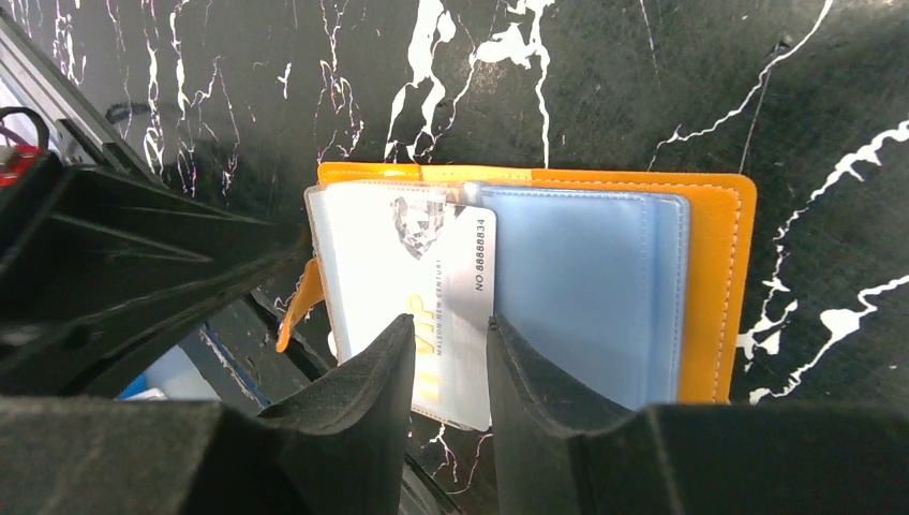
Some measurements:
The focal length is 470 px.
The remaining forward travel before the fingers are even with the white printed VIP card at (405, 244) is 2 cm.
